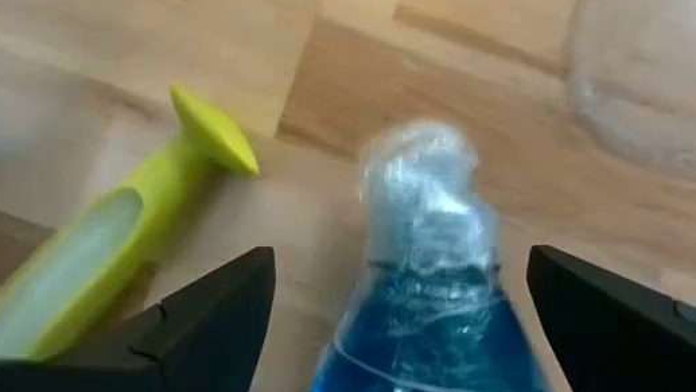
In the wrist image, what vertical offset does the soap bottle located at (427, 309) have from the end effector's pointing axis?
down by 1.3 centimeters
How much should the hand move in the plane at right angles to the fingers to point right at the yellow-green brush handle located at (104, 268)?
A. left by 7.6 centimeters and down by 0.2 centimeters
B. right by 7.6 centimeters and down by 0.2 centimeters
A
Give me the side offset to the soap bottle located at (427, 309), measured from the fingertips.
right by 0.5 centimeters
How far away from the viewer does the yellow-green brush handle located at (104, 268) sit?
A. 10.8 centimeters
B. 5.0 centimeters
A
